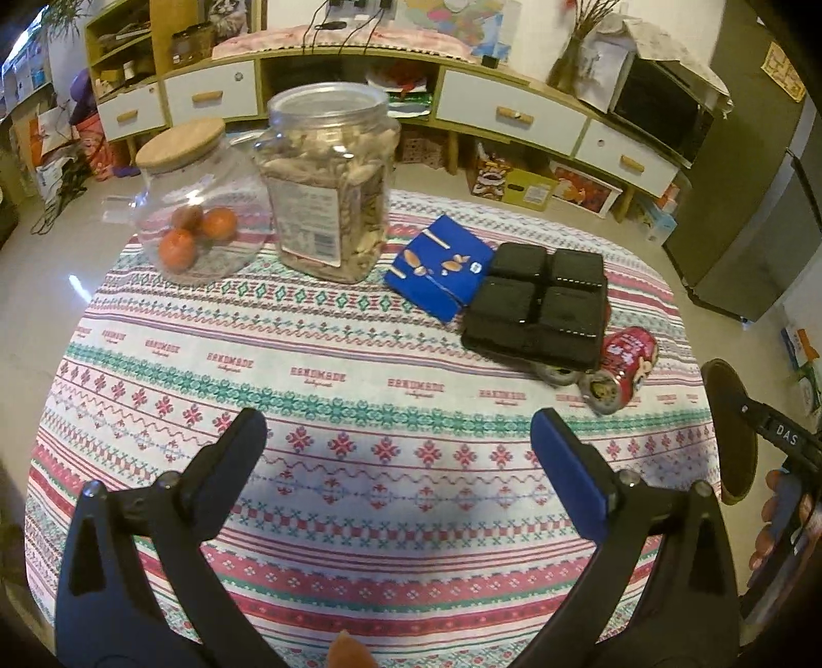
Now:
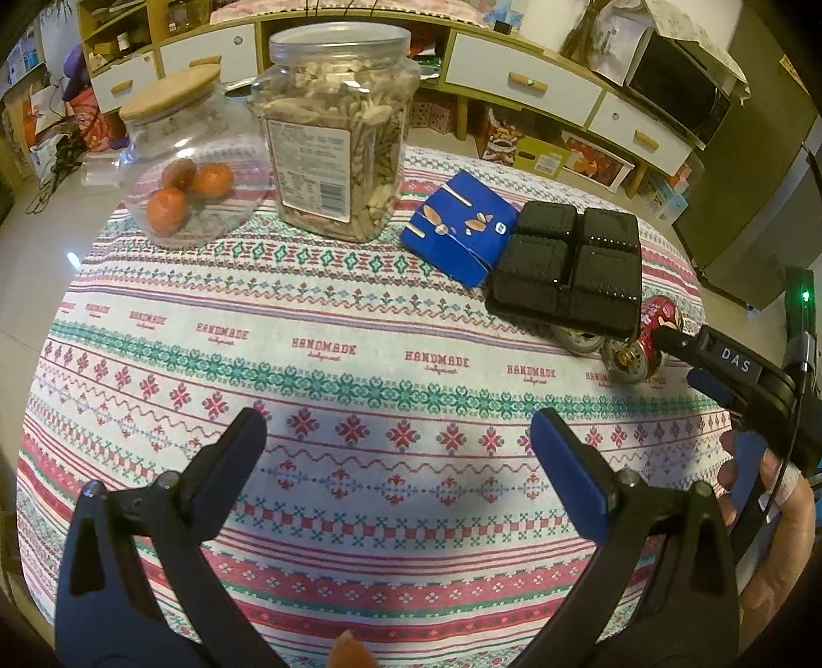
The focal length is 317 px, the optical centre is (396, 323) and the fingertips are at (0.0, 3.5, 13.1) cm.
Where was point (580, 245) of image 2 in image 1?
[546, 286]
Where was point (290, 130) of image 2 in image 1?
[286, 187]
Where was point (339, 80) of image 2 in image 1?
[328, 143]
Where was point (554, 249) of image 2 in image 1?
[522, 291]
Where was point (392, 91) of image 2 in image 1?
[374, 150]
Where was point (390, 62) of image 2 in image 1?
[372, 127]
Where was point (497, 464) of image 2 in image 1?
[471, 477]
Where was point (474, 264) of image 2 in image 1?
[450, 301]
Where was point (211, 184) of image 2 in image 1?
[218, 227]
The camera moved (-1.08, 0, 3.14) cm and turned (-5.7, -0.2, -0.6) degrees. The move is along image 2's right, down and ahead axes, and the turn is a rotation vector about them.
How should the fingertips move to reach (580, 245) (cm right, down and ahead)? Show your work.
In image 1: (546, 286)
Lens distortion: too large to triangulate
Depth ≈ 19.3 cm
Right of the camera ≈ 13.1 cm
Down from the camera ≈ -5.5 cm
From the fingertips = (right, down, depth) - fingertips = (13.1, -5.5, 19.3) - (0.0, 3.5, 13.1) = (13.1, -9.0, 6.2) cm
Between the fingers? no
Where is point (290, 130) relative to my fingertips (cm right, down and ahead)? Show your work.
In image 1: (286, 187)
Lens distortion: too large to triangulate
Depth ≈ 15.3 cm
Right of the camera ≈ -6.3 cm
Down from the camera ≈ -11.3 cm
From the fingertips = (right, down, depth) - fingertips = (-6.3, -11.3, 15.3) - (0.0, 3.5, 13.1) = (-6.3, -14.8, 2.2) cm
Between the fingers? no
